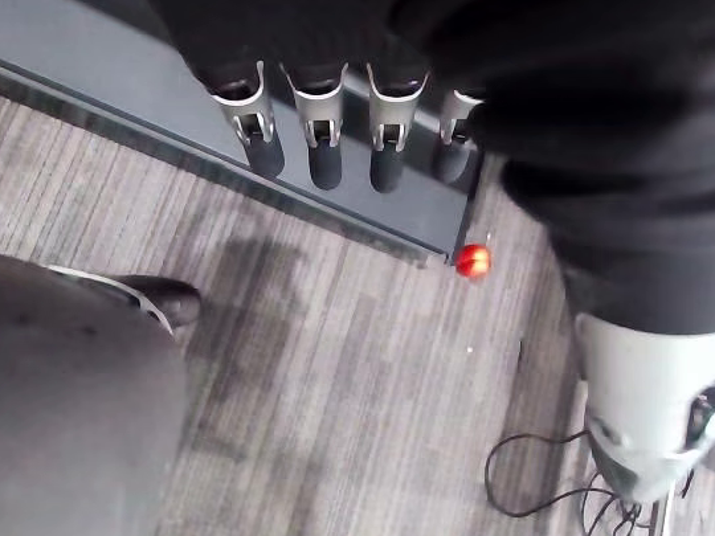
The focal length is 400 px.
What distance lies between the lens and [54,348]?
0.581 feet

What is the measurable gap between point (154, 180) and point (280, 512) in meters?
0.521

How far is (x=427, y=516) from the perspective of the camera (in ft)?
2.231

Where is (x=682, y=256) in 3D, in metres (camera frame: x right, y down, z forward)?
(0.052, -0.002, 0.063)

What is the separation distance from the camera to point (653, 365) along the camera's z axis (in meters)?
0.080

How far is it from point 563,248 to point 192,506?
655 mm

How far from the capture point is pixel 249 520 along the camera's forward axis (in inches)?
23.19

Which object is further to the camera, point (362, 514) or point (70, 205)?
point (362, 514)

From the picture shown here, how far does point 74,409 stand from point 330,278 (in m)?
0.489

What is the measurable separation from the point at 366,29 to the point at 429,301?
65.1cm

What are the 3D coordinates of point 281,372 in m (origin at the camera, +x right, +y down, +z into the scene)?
(-0.117, 0.161, 0.619)

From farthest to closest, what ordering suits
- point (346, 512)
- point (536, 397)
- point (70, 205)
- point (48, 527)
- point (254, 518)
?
1. point (536, 397)
2. point (346, 512)
3. point (254, 518)
4. point (70, 205)
5. point (48, 527)

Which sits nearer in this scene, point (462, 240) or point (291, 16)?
point (291, 16)

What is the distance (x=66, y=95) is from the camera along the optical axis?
0.434 meters

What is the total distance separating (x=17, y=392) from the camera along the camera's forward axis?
0.151 meters

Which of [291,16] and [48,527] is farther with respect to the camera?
[48,527]

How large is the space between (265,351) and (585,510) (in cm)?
73.6

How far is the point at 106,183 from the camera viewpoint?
1.841ft

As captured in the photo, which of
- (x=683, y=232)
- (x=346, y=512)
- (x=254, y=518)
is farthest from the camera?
(x=346, y=512)

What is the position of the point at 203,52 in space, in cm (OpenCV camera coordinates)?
(-3.2, -4.5, 8.7)

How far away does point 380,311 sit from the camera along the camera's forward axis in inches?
26.63

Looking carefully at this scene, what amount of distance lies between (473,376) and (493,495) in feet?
0.737

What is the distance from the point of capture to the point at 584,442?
807mm
